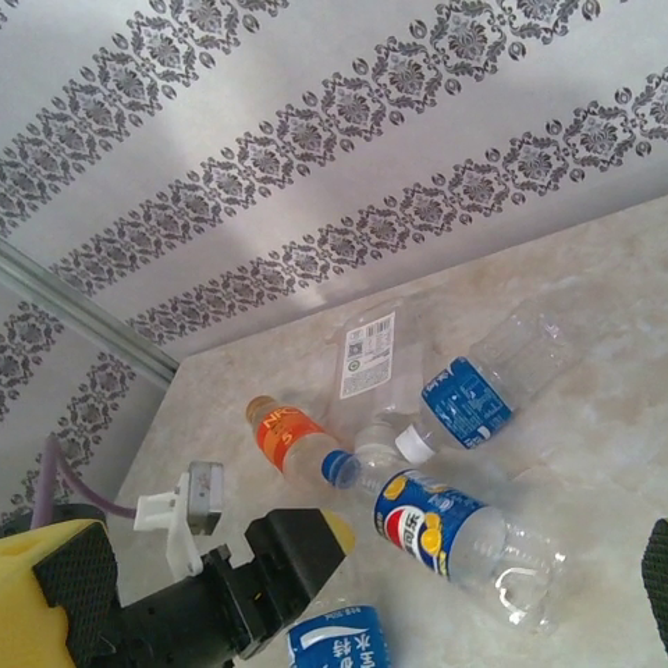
Horizontally speaking, is the blue-labelled bottle seen at (x=551, y=330) between the orange-label bottle seen at (x=285, y=425) and the left edge of the image?
no
Which way in the image should the orange-label bottle seen at (x=285, y=425) be dragged so it ends up nearer the blue-labelled bottle seen at (x=551, y=330), right or left?
right
